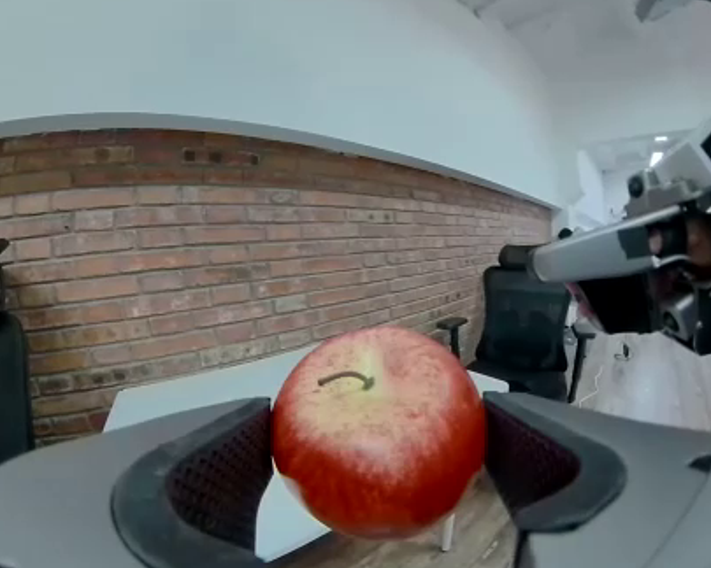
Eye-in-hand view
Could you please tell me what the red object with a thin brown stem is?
It is an apple.
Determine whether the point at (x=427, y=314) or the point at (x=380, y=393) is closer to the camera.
The point at (x=380, y=393)
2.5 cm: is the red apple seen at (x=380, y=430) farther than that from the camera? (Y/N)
Y
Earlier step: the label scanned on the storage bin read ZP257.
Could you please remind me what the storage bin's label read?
It read ZP257.
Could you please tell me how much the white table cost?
I'm sorry, but the table's price can't be told from the photo.
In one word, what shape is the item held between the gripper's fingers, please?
Round
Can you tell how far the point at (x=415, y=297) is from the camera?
Approx. 117.4 cm
